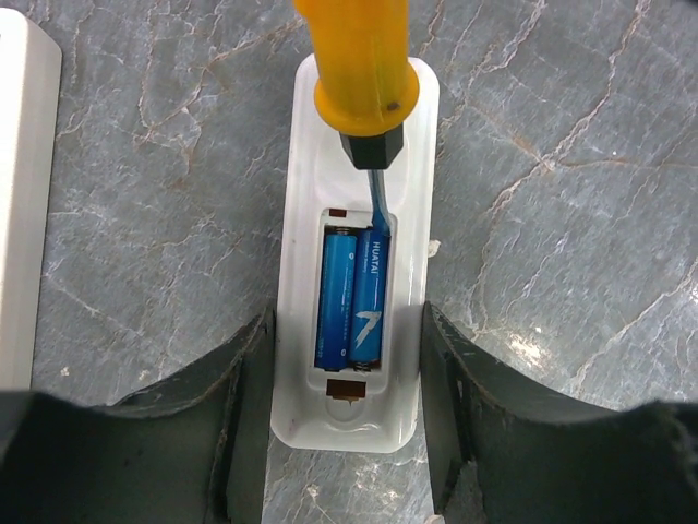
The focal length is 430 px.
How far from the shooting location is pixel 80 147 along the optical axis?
0.148m

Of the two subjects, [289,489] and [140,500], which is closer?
[140,500]

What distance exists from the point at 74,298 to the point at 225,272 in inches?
2.05

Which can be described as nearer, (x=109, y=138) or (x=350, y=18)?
(x=350, y=18)

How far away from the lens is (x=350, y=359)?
5.31 inches

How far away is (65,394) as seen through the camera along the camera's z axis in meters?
0.146

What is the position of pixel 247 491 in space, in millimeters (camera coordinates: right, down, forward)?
(-24, 50, 93)

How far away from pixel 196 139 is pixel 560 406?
0.140m

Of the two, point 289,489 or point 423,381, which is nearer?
point 423,381

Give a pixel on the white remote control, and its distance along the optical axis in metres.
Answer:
[354, 409], 0.135 metres

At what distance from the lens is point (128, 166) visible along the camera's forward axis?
5.87 inches

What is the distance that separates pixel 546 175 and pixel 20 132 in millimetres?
180

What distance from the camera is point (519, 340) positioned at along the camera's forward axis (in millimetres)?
161

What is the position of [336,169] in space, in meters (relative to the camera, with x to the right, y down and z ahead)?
(-0.006, -0.029, 0.134)

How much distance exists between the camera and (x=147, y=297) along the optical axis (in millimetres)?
149

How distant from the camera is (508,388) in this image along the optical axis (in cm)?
8.0

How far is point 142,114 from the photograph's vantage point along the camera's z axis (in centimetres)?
15.0

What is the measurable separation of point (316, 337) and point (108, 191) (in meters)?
0.090

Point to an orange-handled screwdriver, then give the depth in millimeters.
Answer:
(360, 66), 61 millimeters
